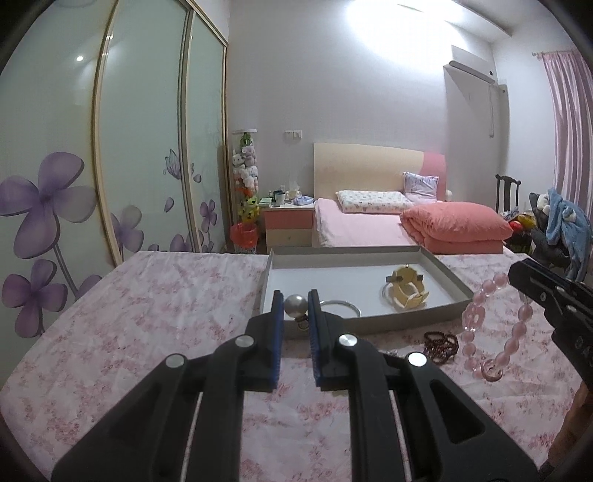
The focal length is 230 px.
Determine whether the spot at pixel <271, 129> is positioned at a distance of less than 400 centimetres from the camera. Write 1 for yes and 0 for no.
1
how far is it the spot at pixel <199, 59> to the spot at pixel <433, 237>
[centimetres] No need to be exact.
207 centimetres
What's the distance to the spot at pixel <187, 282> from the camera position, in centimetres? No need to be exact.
38 centimetres
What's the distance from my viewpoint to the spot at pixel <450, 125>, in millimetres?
1884 millimetres
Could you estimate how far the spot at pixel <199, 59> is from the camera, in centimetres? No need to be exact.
124 centimetres
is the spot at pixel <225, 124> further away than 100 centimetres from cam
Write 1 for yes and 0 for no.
1
